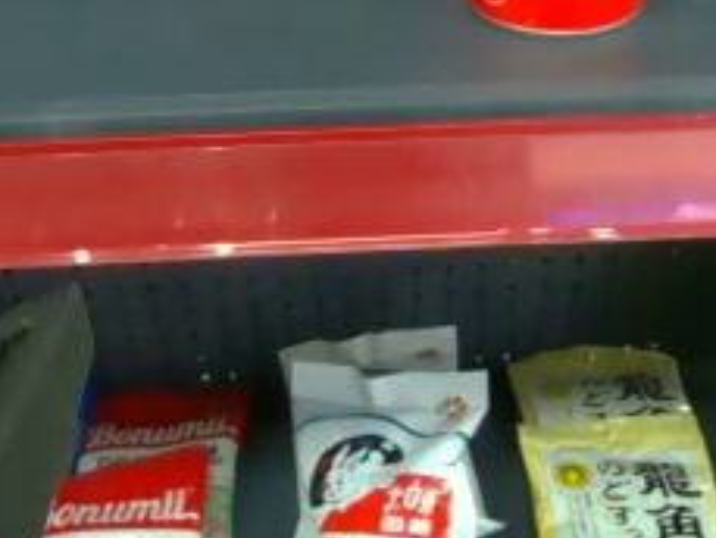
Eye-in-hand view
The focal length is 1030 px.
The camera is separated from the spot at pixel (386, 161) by 33.2 centimeters.
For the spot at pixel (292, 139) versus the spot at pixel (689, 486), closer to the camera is the spot at pixel (292, 139).
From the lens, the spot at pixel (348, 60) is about 36.1 centimeters away.
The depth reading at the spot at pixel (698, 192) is 34.3 centimeters.
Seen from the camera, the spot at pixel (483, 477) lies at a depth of 75.4 centimeters.
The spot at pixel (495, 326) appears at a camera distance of 84.0 centimeters.
